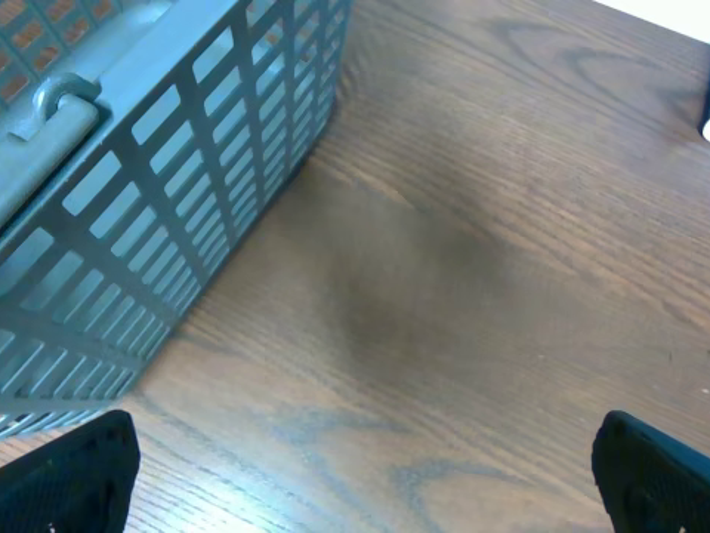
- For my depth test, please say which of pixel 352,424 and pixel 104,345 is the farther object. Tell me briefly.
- Ranking pixel 352,424 and pixel 104,345 by depth, the farther comes out as pixel 352,424.
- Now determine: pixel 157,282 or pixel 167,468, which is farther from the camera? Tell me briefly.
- Between pixel 167,468 and pixel 157,282, the one that lies farther from the camera is pixel 167,468.
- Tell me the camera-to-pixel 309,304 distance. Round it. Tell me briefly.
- The distance between the lens and pixel 309,304 is 16 inches.
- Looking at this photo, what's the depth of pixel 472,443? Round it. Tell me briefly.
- The range from the camera to pixel 472,443 is 15 inches.
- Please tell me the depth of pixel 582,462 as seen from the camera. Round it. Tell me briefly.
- Along the camera's viewing axis, pixel 582,462 is 15 inches out.
